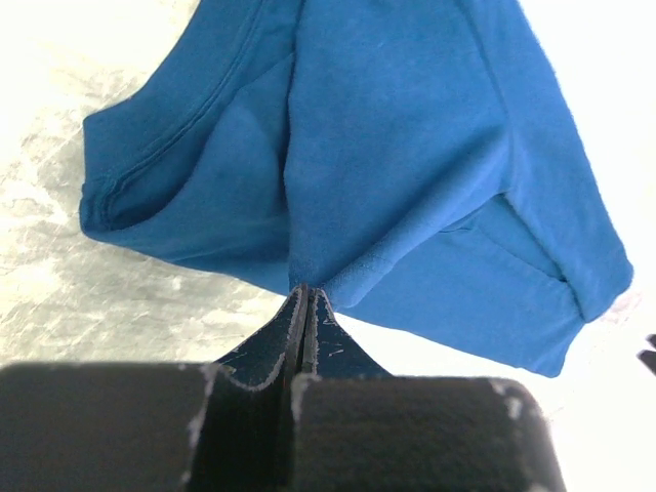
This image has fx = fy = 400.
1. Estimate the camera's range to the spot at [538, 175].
Approx. 33.4 cm.
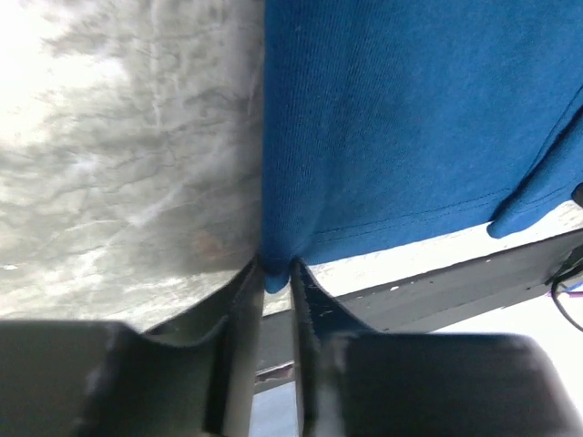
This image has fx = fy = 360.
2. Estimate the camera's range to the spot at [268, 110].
Approx. 9.3 cm.
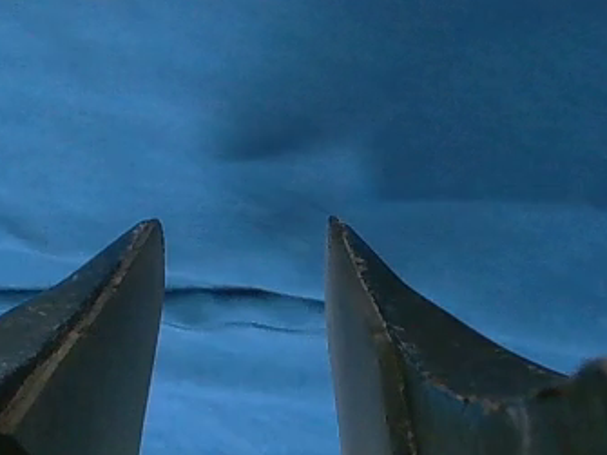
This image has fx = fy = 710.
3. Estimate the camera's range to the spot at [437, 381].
Approx. 7.3 cm.
